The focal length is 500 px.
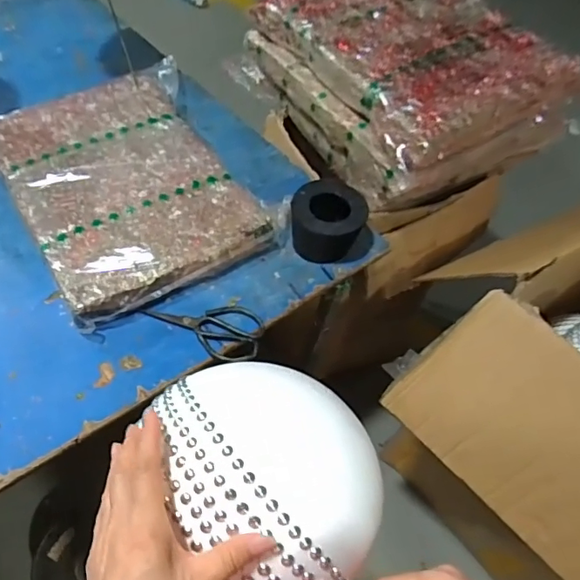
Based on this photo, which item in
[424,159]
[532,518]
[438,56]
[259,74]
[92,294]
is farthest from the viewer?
[259,74]

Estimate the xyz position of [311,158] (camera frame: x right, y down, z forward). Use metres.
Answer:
(0.029, -0.271, 1.212)

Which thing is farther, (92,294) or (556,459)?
(556,459)

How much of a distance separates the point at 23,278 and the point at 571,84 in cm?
102.2

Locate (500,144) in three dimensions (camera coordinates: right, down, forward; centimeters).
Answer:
(36.1, -24.5, 107.3)

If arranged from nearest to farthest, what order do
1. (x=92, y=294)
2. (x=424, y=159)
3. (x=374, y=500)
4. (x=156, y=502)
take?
(x=156, y=502) → (x=374, y=500) → (x=92, y=294) → (x=424, y=159)

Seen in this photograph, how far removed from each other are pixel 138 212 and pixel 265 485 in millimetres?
646

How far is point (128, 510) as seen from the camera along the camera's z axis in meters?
0.262

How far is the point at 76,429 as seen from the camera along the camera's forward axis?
630 mm

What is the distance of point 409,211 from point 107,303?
2.058 feet

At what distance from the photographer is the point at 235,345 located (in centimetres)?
75.5

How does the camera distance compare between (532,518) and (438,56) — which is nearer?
(532,518)

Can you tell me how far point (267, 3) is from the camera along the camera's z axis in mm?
1168

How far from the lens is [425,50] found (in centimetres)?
106.7

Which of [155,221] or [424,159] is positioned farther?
[424,159]

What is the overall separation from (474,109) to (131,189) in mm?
586

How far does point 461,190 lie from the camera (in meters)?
1.117

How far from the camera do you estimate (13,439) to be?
2.013 feet

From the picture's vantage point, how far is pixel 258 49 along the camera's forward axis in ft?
3.980

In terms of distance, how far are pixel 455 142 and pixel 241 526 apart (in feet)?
2.705

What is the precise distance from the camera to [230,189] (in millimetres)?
904

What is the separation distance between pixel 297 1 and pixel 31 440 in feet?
3.323

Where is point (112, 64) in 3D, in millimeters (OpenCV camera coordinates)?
(-437, -524, 1272)
